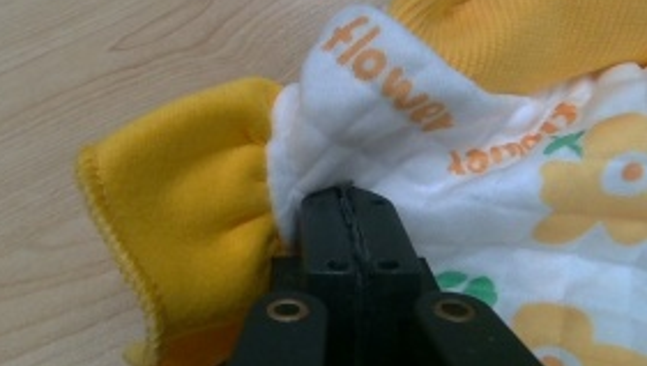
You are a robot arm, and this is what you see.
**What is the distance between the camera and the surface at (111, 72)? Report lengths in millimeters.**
143

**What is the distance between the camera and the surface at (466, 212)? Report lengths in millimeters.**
98

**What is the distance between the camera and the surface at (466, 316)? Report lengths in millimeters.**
72

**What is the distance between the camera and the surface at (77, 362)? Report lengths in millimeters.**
104

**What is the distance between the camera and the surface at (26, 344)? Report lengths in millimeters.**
106

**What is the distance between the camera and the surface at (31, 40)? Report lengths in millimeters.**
150

